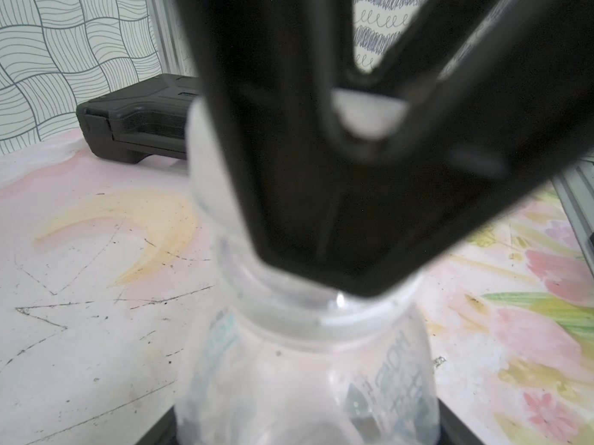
[request] left or right for the black case at [133, 122]
Reply in plain English.
[reply] The side of the gripper that the black case at [133, 122] is on is the left.
[request] please estimate depth for the black case at [133, 122]
Reply in plain English.
[reply] The range from the camera to the black case at [133, 122] is 36.4 cm.
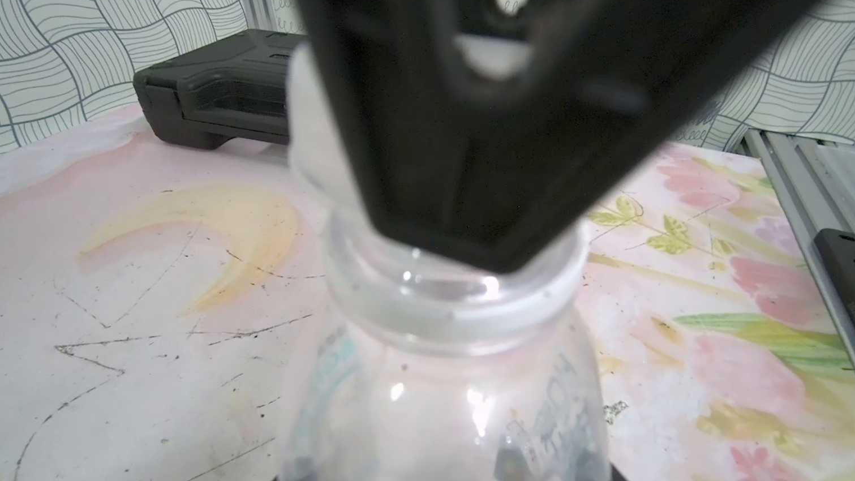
[request] left or right for the black case at [213, 95]
Reply in plain English.
[reply] The side of the gripper that the black case at [213, 95] is on is the left.
[request] please estimate depth for the black case at [213, 95]
Reply in plain English.
[reply] The range from the camera to the black case at [213, 95] is 36.5 cm.
